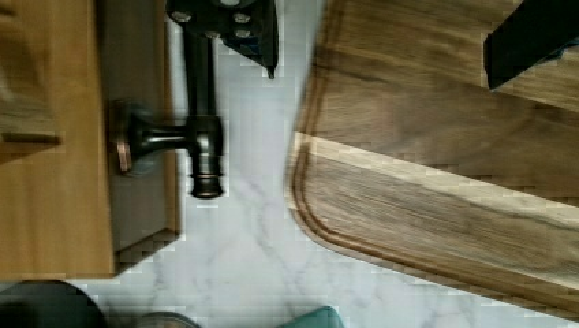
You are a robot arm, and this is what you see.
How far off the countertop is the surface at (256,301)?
0cm
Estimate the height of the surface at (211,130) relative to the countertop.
8cm
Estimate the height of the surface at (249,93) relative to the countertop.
0cm
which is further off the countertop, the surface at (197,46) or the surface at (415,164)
the surface at (197,46)
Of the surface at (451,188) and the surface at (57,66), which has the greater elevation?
the surface at (57,66)
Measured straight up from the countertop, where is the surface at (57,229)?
13cm
